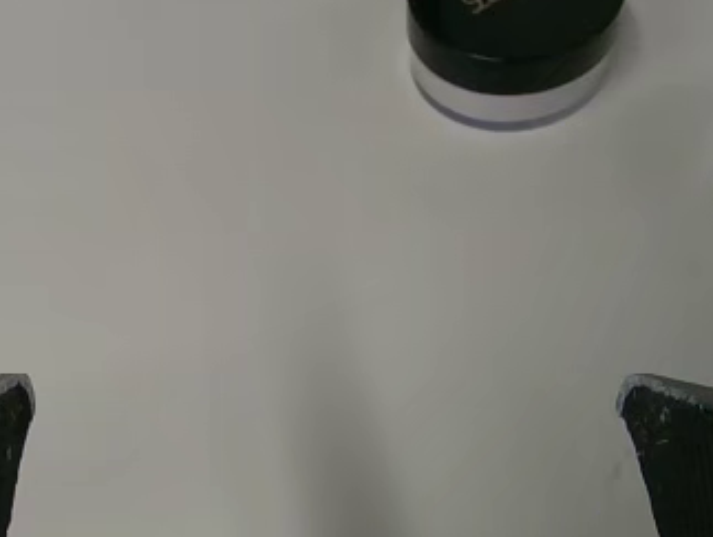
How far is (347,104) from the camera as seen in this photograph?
233 mm

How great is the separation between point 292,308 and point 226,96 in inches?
2.77

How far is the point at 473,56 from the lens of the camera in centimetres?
21.1

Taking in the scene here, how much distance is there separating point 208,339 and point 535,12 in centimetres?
10.7

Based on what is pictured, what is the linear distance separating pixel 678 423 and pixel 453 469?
0.298 feet

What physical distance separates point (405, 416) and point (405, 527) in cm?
2.4

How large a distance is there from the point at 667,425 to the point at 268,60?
17.7 centimetres

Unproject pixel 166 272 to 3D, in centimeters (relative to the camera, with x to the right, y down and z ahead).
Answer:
(-4.7, 0.1, 21.3)

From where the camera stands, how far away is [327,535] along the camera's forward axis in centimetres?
17.5

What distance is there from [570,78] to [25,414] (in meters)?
0.164

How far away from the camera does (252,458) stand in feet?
0.608

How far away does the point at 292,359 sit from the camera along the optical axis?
19.7 centimetres

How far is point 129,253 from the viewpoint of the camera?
0.218m

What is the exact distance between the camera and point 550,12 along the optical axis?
8.31 inches

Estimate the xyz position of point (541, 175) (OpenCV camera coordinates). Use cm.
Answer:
(4.3, -2.2, 21.2)

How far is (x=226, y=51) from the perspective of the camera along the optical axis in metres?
0.248

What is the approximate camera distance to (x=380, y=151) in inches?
8.80

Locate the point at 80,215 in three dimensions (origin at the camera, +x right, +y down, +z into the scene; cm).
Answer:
(-7.4, -1.4, 22.7)
